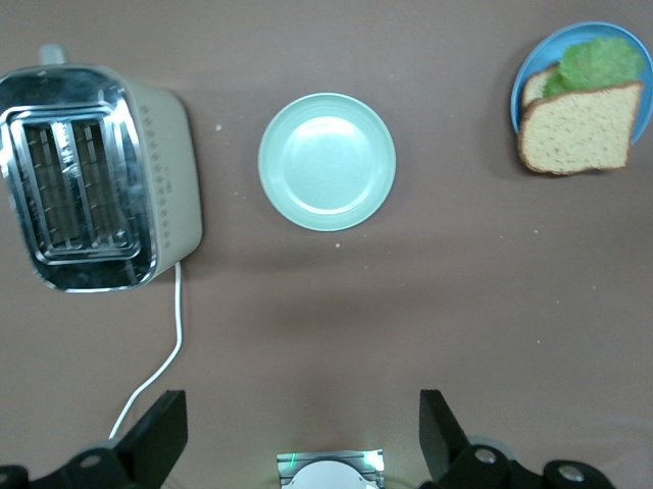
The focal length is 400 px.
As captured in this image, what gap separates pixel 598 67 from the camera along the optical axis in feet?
1.719

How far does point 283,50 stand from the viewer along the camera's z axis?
0.565 m

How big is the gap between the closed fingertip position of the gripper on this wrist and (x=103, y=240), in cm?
38.6

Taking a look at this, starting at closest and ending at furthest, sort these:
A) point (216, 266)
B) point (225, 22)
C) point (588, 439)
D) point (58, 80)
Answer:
1. point (58, 80)
2. point (225, 22)
3. point (216, 266)
4. point (588, 439)

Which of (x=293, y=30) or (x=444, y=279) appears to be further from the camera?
(x=444, y=279)

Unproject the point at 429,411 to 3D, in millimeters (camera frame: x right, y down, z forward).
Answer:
(34, 56, 136)

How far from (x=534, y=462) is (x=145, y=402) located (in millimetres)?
723

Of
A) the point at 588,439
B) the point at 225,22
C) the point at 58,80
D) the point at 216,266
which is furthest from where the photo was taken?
the point at 588,439

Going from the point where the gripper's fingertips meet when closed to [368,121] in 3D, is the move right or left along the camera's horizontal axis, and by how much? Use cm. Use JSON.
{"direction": "right", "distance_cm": 6.6}

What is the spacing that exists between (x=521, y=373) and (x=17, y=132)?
79.5 cm

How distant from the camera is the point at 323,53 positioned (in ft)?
1.855

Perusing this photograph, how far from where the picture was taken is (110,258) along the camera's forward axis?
44.9cm

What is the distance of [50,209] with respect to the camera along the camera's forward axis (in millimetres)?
440

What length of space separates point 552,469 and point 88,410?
0.825 meters

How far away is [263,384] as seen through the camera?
695 millimetres

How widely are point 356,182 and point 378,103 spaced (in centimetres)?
12.0

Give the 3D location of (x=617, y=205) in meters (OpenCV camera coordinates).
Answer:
(0.451, -0.069, 0.613)

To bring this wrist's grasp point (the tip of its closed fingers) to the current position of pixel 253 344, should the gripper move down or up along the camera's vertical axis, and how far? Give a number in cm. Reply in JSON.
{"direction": "down", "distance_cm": 10.2}

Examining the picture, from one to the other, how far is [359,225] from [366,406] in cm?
32.9

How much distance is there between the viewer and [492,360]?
67.8 cm

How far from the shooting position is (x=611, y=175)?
604mm

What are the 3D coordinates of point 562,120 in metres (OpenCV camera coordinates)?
(0.316, -0.175, 0.532)

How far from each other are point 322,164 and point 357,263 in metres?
0.166

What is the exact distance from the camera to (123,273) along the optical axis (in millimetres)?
455

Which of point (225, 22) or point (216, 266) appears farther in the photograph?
point (216, 266)

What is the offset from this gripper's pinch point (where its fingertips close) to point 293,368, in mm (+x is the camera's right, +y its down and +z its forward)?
(-53, 145, 522)
